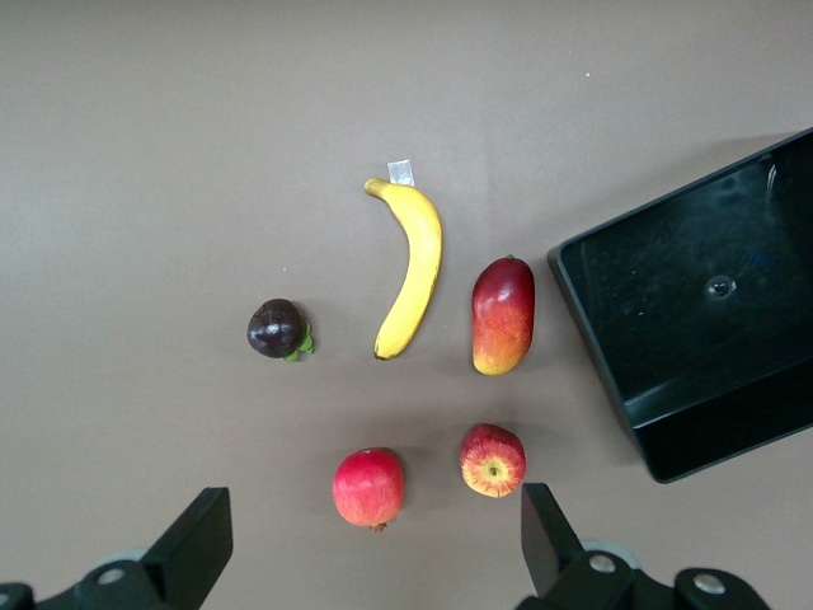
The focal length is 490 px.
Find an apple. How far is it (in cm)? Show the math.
Position in the image: (490, 460)
Endpoints: (493, 425), (493, 497)
Span in pixels = 497 - 425 = 72 px
Actual span ≈ 7.2 cm
Depth = focal length · actual span / span in pixels = 490 · 7.2 / 72 = 49.0 cm
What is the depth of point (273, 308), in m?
0.506
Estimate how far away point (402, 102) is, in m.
0.512
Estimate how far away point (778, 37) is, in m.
0.479
